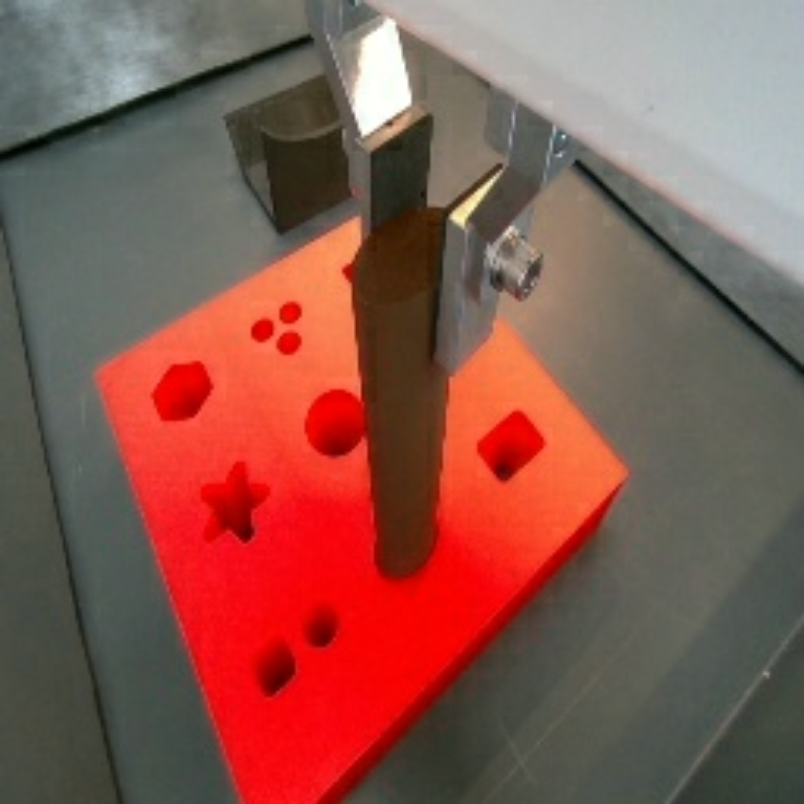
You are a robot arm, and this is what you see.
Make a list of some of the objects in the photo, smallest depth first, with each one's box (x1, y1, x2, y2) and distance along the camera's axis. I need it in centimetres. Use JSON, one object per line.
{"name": "red shape sorting block", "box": [97, 223, 625, 804], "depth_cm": 28.3}
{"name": "dark brown block", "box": [226, 75, 349, 232], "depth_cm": 39.5}

